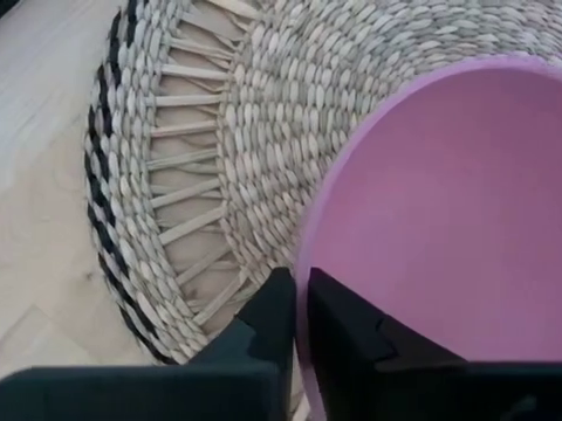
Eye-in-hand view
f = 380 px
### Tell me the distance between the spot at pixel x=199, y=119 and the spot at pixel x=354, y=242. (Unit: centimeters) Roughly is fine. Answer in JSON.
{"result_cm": 11}

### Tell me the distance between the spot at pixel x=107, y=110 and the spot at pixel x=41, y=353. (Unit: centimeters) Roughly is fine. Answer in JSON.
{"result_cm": 12}

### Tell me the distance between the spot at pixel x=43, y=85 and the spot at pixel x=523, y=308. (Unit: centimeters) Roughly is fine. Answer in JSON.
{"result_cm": 24}

